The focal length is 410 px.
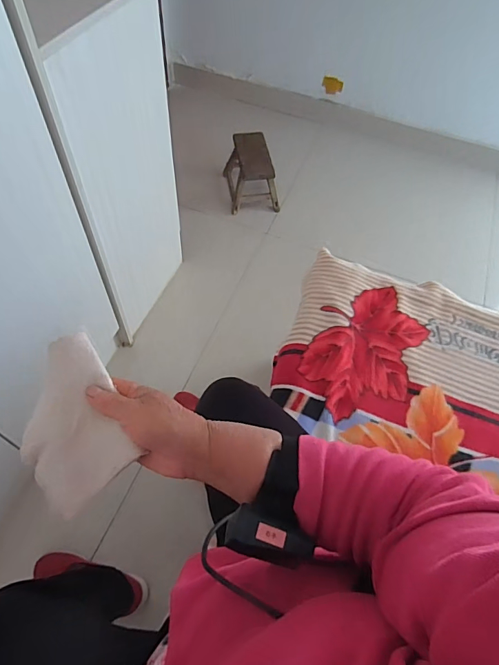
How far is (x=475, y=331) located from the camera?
83.4 cm

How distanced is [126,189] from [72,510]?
737mm

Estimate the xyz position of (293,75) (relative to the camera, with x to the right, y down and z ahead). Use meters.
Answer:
(0.202, -1.172, 1.878)

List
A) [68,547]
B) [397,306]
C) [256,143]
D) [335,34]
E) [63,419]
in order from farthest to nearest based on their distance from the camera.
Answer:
[335,34] > [256,143] > [68,547] > [397,306] > [63,419]

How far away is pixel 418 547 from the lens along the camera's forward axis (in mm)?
263

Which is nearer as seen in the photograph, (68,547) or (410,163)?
(68,547)

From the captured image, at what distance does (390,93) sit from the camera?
180.7cm

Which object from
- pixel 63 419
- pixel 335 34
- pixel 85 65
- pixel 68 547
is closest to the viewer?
pixel 63 419

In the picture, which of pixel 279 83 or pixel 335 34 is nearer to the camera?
pixel 335 34

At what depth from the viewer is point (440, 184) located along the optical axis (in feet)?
6.33

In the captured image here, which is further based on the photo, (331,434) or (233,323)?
(233,323)

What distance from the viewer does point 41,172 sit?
67.1 cm

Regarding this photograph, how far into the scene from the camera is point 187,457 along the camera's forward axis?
14.36 inches

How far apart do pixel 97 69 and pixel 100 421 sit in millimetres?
644

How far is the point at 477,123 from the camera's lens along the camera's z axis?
1813 millimetres

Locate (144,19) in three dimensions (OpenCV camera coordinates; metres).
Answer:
(-0.202, -0.598, 0.786)

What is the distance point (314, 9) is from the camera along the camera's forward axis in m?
1.65

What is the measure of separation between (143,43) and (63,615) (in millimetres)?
1044

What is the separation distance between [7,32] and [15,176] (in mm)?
185

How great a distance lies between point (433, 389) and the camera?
0.75 m

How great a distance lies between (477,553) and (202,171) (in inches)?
67.98

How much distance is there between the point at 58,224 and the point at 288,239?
97.7 centimetres

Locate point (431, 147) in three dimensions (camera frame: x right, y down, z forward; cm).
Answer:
(82.4, -84.1, 187.5)
